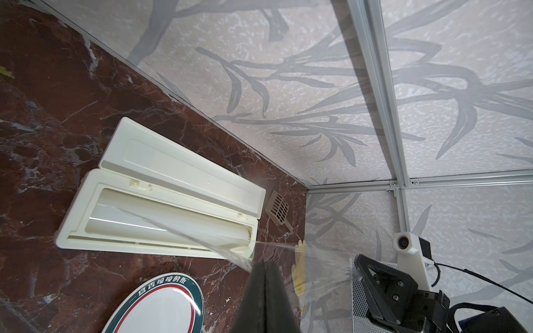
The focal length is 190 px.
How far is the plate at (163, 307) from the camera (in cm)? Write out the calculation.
Actual span ≈ 15.6 cm
Opposite edges: (122, 302), (203, 302)
Apparent span = 203 - 122 = 81 px
Depth = focal length · actual span / apparent span = 190 · 15.6 / 81 = 36.6 cm
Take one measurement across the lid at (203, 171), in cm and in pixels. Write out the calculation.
Actual span ≈ 33.1 cm
Opposite edges: (110, 141), (265, 191)
Apparent span = √((265 - 110)² + (191 - 141)²) = 163 px
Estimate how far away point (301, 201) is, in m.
0.843
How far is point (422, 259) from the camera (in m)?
0.294
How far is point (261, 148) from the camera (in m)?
0.634
